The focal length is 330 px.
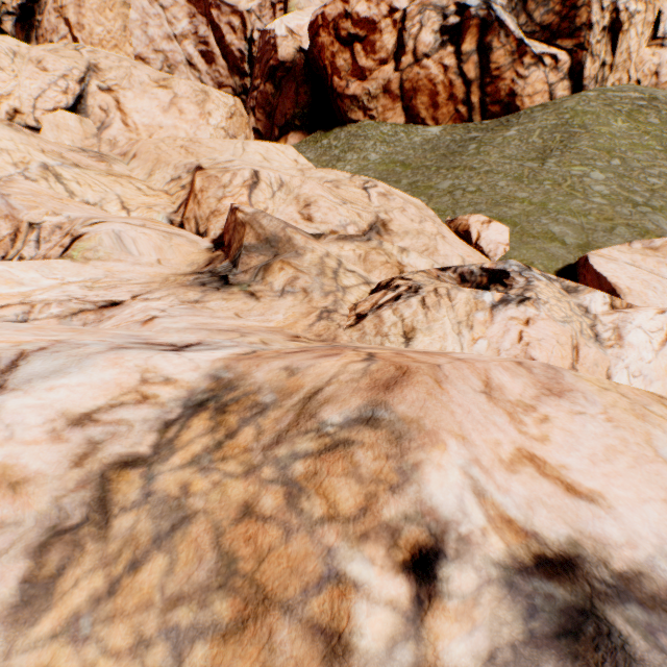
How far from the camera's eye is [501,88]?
3059 cm

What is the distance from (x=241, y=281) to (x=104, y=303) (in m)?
3.44

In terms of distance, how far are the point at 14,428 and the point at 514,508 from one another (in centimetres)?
393

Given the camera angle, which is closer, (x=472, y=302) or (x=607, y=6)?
(x=472, y=302)

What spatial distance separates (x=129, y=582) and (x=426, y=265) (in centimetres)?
1158

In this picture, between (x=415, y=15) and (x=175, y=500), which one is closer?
(x=175, y=500)

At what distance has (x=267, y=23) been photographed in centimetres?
4584

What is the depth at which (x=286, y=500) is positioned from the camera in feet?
7.22

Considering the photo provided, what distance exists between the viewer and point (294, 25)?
39.3 meters

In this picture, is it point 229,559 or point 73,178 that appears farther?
point 73,178

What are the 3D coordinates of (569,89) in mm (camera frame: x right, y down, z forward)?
(21920, -22694, 30969)

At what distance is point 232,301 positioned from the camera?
8797 millimetres

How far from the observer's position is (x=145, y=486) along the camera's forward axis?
2674mm

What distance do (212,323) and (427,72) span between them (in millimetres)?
36411

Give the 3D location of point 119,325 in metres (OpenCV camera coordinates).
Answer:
(-4.38, -0.16, 6.82)

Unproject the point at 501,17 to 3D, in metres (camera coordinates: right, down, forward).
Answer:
(14.43, -27.12, 28.59)

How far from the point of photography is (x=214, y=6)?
47.0 m

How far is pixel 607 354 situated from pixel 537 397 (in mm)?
5324

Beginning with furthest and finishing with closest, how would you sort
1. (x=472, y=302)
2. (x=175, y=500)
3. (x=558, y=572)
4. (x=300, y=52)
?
(x=300, y=52) > (x=472, y=302) > (x=175, y=500) > (x=558, y=572)

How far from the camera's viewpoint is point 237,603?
72.9 inches

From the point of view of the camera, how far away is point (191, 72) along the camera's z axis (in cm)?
5203

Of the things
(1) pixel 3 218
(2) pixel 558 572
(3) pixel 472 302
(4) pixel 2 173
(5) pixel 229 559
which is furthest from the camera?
(4) pixel 2 173

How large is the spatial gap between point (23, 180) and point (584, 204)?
26.4 m
